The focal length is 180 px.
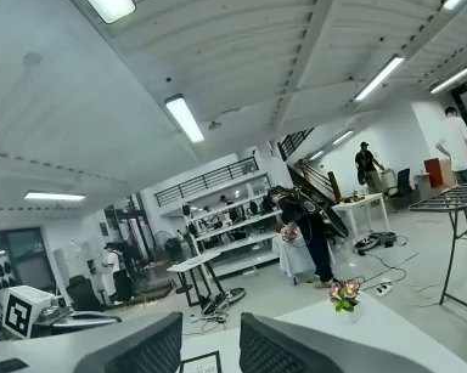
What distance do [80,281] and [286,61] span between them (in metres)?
4.958

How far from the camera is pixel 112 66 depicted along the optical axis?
127.6 cm

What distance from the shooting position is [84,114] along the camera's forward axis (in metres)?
1.747

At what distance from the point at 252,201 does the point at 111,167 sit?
2839 mm

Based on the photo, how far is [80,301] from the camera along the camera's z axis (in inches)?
87.43

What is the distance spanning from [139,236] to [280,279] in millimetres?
3563

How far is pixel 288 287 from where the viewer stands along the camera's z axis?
2.341 metres

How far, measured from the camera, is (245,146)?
14.383ft

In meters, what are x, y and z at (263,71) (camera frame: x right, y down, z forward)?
(0.421, -1.598, 2.417)

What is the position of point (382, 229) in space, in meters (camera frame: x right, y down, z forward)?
(3.033, 0.718, 3.135)

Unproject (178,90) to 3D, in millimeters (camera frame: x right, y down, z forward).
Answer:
(-668, -1236, 2205)

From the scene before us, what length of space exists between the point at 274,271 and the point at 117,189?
156.75 inches

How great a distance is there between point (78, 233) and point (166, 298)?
9.545 ft

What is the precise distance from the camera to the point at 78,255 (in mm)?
3220

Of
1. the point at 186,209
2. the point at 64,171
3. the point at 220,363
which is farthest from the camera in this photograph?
the point at 186,209

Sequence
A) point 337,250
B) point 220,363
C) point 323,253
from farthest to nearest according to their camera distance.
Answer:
point 337,250 → point 323,253 → point 220,363

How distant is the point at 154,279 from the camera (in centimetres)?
396.4

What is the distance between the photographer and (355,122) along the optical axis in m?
4.792

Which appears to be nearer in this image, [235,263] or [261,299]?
[261,299]

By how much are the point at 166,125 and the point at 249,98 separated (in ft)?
4.674

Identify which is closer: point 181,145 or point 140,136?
point 140,136

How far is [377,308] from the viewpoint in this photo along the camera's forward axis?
465mm

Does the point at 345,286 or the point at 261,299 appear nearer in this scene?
the point at 345,286
